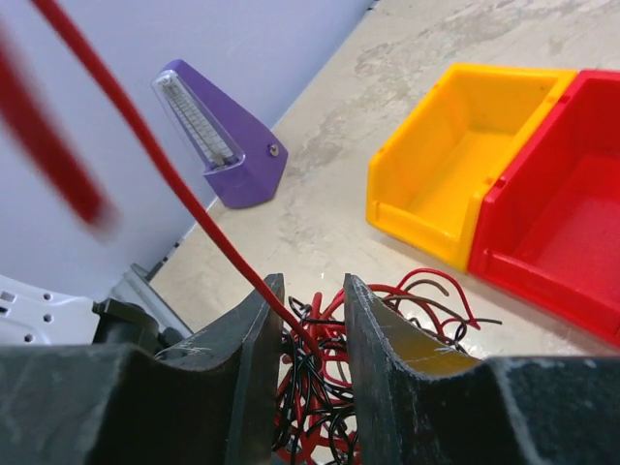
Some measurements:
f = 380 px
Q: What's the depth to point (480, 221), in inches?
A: 11.3 in
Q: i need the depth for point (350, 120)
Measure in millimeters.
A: 560 mm
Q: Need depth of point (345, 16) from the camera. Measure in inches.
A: 30.4 in
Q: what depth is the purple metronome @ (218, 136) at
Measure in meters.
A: 0.501 m
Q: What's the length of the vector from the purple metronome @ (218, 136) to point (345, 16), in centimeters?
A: 45.7 cm
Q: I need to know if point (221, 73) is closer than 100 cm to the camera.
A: Yes
